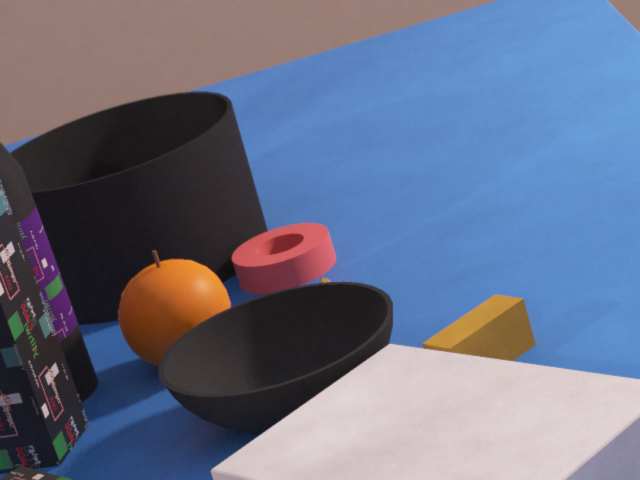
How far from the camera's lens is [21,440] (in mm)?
1014

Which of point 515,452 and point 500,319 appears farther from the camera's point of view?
point 500,319

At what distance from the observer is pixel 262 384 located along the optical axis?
102.9cm

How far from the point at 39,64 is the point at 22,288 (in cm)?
283.6

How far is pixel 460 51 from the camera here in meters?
1.560

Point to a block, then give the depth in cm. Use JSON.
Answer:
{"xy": [488, 331], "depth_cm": 96.3}

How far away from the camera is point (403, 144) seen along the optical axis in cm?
137.0

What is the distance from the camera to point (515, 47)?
60.01 inches

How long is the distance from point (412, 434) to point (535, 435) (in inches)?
2.45

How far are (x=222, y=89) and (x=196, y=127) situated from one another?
364 millimetres

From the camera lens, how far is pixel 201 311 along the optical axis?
3.499ft

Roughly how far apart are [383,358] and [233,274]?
0.966 feet

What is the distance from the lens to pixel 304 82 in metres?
1.608

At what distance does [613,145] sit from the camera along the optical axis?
1241mm

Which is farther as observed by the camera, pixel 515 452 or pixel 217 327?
pixel 217 327

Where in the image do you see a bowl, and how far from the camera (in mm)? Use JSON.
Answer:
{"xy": [275, 352], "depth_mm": 1041}

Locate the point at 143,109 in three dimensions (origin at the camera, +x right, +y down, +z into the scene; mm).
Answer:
(-124, -92, 1317)

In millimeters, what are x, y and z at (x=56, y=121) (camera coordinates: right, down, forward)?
(-540, -243, 3830)

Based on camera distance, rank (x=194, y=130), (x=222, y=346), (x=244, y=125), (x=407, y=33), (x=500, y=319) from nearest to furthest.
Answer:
(x=500, y=319)
(x=222, y=346)
(x=194, y=130)
(x=244, y=125)
(x=407, y=33)
